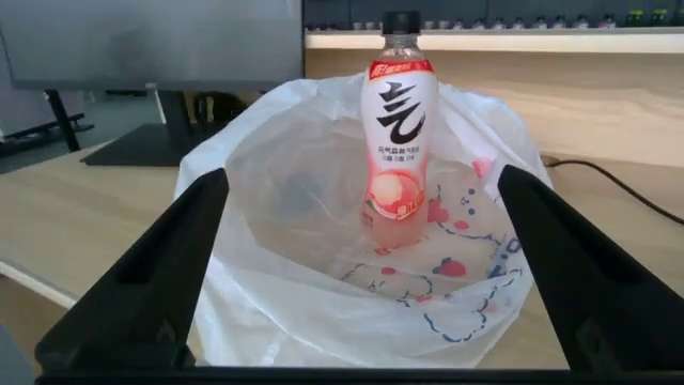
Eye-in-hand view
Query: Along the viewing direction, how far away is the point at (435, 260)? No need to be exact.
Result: 0.31 m or so.
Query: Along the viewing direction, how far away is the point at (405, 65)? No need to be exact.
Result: 0.25 m or so.
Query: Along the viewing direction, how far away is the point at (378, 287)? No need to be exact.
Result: 0.29 m or so.
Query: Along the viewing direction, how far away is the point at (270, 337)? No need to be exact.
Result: 0.21 m or so.
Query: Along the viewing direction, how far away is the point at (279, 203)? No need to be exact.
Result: 0.34 m or so.
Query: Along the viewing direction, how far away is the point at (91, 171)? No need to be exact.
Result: 0.53 m or so.
